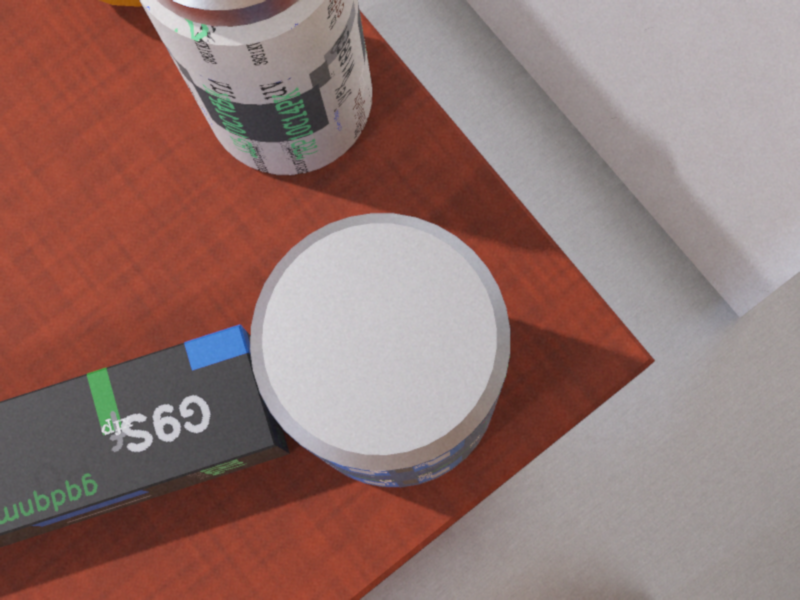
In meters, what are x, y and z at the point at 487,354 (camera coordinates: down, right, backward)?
(0.015, 0.024, -0.356)

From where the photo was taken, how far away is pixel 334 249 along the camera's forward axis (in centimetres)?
36.3

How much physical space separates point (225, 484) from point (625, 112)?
0.65m

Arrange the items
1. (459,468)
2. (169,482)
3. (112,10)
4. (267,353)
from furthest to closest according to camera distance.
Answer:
(112,10) → (459,468) → (169,482) → (267,353)

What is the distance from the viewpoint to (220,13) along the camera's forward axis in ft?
1.11

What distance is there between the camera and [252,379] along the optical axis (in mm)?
430

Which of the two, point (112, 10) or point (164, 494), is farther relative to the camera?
point (112, 10)

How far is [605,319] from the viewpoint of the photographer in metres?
0.47

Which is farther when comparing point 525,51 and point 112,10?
point 525,51

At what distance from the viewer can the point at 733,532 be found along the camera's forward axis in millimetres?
1086

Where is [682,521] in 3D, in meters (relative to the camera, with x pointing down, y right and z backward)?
(0.189, 0.241, -1.089)

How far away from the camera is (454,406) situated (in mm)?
354

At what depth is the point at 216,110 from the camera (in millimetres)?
420

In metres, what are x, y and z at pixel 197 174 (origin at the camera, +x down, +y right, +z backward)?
(-0.048, -0.077, -0.484)

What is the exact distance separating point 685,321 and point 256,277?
715 millimetres

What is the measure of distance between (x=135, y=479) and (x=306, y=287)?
10.9 cm

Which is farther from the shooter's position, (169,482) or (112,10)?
(112,10)

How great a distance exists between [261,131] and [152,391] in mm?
95

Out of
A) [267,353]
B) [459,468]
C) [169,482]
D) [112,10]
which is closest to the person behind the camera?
[267,353]

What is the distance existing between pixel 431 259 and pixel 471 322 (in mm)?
21

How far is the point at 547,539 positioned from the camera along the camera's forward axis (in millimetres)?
1091

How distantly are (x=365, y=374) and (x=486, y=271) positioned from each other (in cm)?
4.6

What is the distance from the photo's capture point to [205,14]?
0.34 meters
